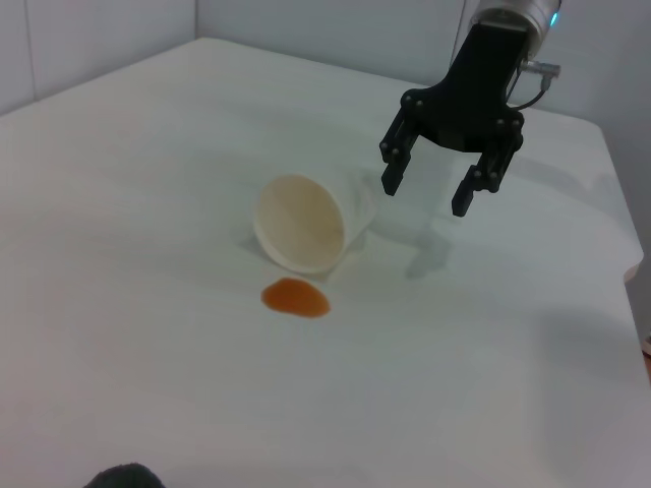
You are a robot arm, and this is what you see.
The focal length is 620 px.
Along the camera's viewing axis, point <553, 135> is seventy-eight centimetres out.
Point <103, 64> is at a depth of seventy-one centimetres.
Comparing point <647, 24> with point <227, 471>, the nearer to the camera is point <227, 471>.
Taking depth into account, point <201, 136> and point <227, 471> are thirty-nine centimetres apart.
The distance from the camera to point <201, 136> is sixty-one centimetres.
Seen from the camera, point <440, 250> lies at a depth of forty-nine centimetres.
